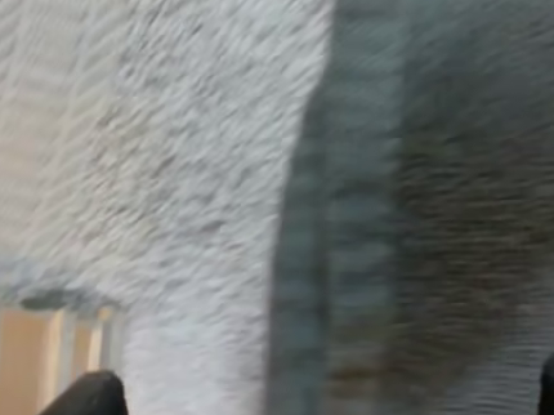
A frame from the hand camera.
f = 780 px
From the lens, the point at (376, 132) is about 18 cm away.
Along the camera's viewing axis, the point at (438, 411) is 19 cm out.
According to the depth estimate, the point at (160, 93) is 19 cm from the camera.
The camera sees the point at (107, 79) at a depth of 19 cm.
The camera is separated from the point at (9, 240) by 20 cm.
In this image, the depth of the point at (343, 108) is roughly 18 cm.
